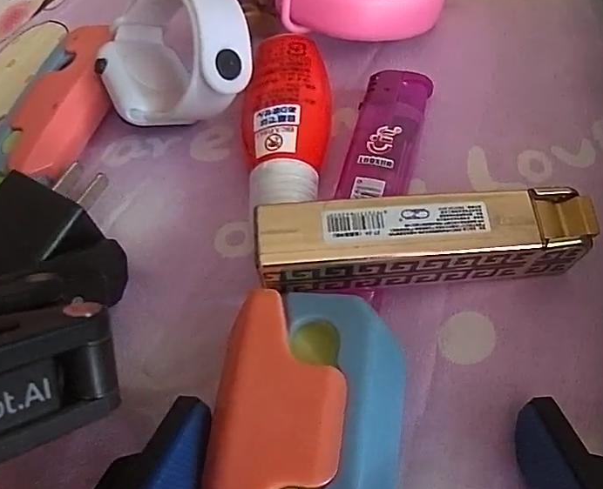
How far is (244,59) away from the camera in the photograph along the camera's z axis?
0.153 metres

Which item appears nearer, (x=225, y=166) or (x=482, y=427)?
(x=482, y=427)

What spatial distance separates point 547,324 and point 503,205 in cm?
3.3

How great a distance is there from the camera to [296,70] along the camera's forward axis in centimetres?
15.7

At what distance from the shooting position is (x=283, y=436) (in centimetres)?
10.4

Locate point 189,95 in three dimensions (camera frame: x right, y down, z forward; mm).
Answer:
(-33, -43, 150)

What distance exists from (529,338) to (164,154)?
0.125m

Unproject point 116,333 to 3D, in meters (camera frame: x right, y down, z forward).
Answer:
(-0.052, 0.024, 0.143)

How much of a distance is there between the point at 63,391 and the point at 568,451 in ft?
0.326

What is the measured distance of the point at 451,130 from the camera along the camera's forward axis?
0.155 metres

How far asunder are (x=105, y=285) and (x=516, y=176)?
0.116 metres

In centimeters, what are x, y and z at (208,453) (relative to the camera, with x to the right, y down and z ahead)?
(-2.1, 4.5, 10.8)

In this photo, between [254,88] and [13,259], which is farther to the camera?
[254,88]

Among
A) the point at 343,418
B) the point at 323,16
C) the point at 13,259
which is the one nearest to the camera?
the point at 343,418

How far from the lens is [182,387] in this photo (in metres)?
0.132

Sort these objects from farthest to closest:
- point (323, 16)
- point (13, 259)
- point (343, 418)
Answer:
point (323, 16), point (13, 259), point (343, 418)

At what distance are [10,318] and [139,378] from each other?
0.159 feet

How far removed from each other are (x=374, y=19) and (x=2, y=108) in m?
0.164

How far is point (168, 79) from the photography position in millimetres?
164

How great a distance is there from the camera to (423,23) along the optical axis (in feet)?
0.536

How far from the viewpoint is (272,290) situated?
12.1cm

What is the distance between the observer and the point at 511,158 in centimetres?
14.6

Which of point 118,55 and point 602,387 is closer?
point 602,387
